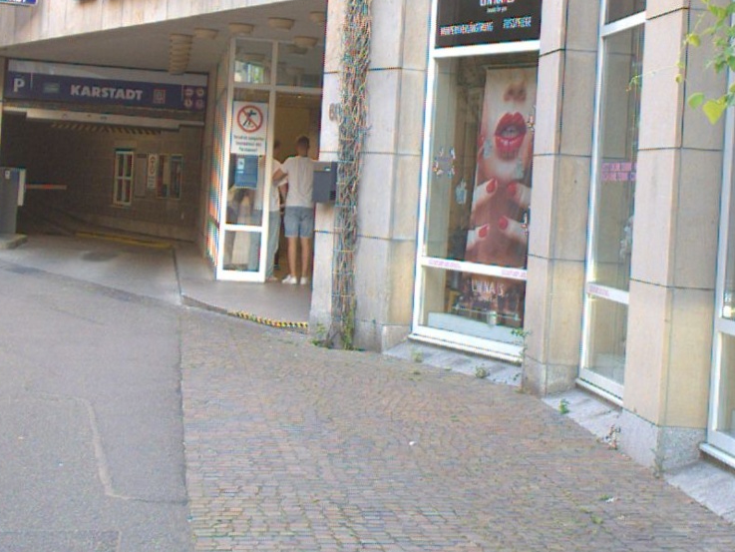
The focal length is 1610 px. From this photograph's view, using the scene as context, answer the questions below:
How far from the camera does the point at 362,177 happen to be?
15.2 m

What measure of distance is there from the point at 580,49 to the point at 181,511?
18.6 ft

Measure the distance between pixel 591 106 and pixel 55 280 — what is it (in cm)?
1157

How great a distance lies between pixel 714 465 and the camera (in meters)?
8.87

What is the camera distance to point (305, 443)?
9503 mm

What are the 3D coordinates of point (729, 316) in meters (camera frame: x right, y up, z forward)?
(2.00, -0.22, 8.89)

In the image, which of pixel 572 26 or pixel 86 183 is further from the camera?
pixel 86 183

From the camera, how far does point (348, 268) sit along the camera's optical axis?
49.8 feet

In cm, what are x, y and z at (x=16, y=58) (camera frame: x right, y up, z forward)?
(-620, 367, 2835)

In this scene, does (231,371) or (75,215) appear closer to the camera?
(231,371)

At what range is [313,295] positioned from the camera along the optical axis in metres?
19.5

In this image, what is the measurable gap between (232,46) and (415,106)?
23.2 ft

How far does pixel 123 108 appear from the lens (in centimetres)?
2899

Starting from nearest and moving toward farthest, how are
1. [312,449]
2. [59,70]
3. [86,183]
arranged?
[312,449] → [59,70] → [86,183]

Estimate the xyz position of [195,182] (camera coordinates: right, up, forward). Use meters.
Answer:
(-3.37, 1.76, 31.66)

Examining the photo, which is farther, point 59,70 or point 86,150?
point 86,150

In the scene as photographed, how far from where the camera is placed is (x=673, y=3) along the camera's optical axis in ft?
30.3

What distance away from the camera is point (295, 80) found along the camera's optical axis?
2138cm

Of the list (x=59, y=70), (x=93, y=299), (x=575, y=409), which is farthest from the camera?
(x=59, y=70)

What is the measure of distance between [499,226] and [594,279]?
81.3 inches

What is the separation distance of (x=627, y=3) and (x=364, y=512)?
552 centimetres

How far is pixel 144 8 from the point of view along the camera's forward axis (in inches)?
805

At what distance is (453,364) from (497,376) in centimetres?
64
